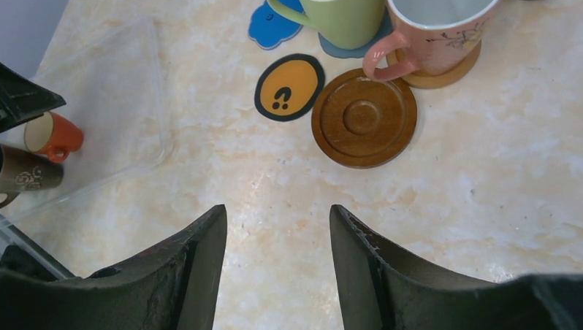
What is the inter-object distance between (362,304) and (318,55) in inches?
13.17

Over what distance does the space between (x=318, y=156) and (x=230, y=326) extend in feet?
0.705

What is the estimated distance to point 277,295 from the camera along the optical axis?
338 millimetres

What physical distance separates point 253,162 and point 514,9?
312 millimetres

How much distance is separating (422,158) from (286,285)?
19.3 centimetres

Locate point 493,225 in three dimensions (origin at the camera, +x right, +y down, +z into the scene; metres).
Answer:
(0.181, 0.055, 0.283)

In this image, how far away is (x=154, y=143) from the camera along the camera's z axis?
44.0 centimetres

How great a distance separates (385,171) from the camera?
32.5 centimetres

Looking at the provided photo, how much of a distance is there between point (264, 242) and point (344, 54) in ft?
0.765

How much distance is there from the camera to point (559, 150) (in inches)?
10.93

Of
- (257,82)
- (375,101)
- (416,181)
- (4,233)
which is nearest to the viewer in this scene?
(416,181)

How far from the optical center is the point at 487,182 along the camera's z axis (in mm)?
291

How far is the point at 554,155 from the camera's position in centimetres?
27.8

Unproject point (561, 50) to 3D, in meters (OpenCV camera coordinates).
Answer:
(0.248, -0.106, 0.292)

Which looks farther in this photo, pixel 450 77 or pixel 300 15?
pixel 300 15

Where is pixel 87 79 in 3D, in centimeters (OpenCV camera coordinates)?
(-34.0, -14.2, 51.7)

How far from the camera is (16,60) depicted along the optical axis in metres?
0.590

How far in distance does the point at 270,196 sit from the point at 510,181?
236 millimetres

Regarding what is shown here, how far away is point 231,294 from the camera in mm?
357

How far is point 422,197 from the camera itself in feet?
1.011

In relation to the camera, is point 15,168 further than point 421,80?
Yes

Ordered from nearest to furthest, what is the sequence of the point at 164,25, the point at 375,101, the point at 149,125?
the point at 375,101 → the point at 149,125 → the point at 164,25

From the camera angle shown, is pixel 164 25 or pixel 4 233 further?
pixel 4 233
